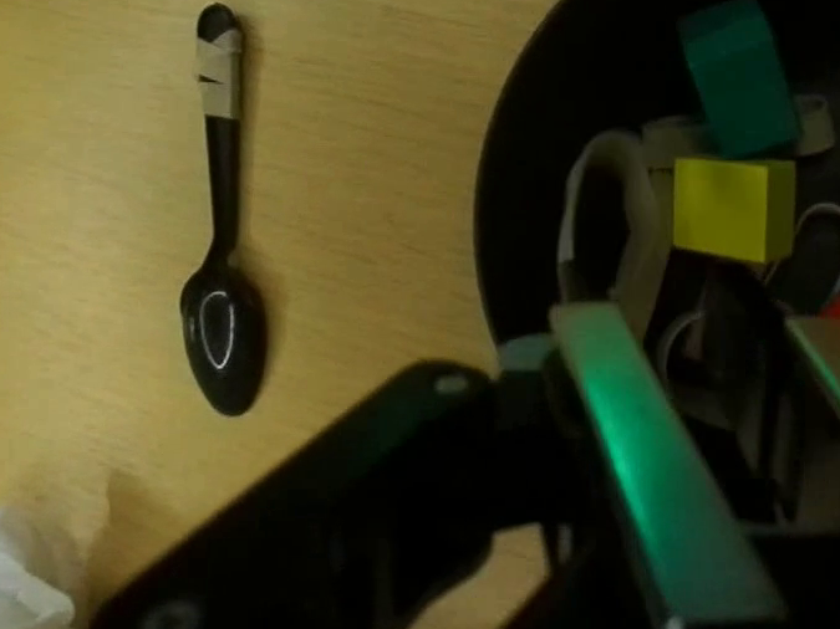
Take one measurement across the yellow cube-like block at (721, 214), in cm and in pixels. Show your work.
Actual size ≈ 3.5 cm
Opposite edges: (672, 212), (795, 217)
Size in the image = √((795 - 672)² + (217 - 212)²) = 123 px
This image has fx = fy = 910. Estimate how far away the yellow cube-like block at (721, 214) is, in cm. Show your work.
Distance from the camera = focal length · actual size / size in the image = 910 · 3.5 / 123 = 25.9 cm
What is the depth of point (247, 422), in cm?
34.4
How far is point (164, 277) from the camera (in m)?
0.362
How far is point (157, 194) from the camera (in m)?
0.366
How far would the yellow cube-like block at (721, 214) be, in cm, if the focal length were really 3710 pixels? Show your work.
Distance from the camera = focal length · actual size / size in the image = 3710 · 3.5 / 123 = 105.6 cm
